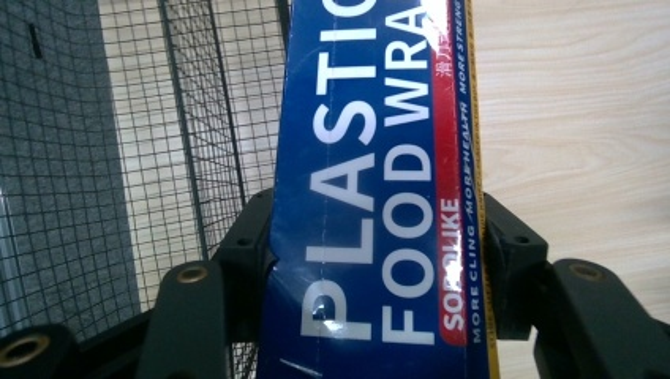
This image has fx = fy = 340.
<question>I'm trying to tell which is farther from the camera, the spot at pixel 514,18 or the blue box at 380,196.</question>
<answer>The spot at pixel 514,18.</answer>
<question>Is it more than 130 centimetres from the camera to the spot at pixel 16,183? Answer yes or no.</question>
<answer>No.</answer>
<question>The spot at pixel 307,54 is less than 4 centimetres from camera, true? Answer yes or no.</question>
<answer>No.</answer>
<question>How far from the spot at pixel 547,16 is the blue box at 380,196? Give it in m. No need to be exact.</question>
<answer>0.41 metres.</answer>
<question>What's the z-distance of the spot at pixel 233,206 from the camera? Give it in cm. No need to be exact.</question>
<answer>34 centimetres.</answer>
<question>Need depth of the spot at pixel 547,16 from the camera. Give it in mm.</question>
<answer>369 millimetres.</answer>
